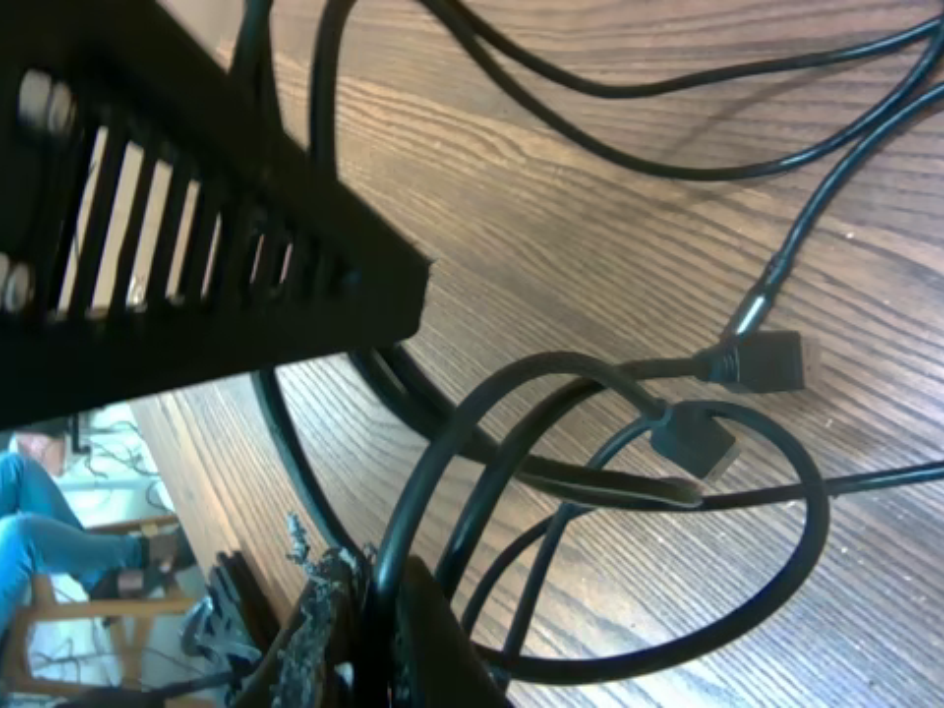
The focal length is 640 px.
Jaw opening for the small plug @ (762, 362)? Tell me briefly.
The small plug @ (762, 362) is roughly 0.8 inches across.
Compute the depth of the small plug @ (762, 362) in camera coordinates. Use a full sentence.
The picture puts the small plug @ (762, 362) at a depth of 8.6 inches.
